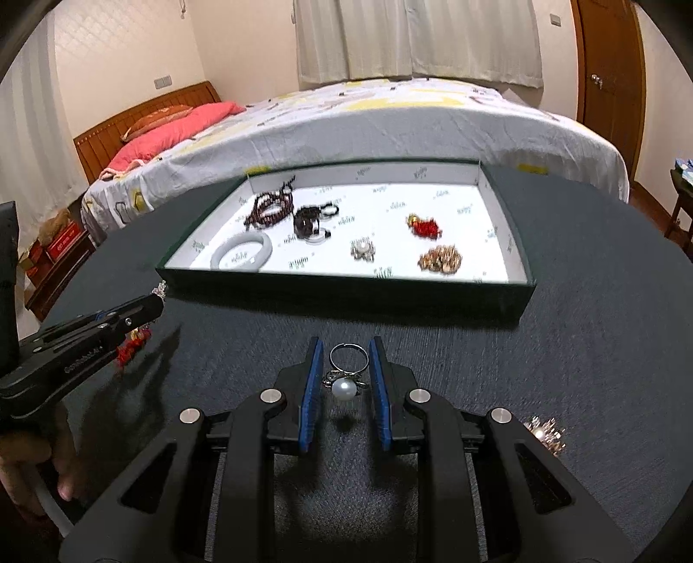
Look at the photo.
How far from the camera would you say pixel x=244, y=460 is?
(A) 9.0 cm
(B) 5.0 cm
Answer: B
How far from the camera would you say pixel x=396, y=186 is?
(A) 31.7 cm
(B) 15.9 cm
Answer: A
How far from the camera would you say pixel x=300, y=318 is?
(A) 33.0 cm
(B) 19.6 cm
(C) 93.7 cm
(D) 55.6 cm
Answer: B
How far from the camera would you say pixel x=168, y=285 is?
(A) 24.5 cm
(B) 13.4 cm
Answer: A
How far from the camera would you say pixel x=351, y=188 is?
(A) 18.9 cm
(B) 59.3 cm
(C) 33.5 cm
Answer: C
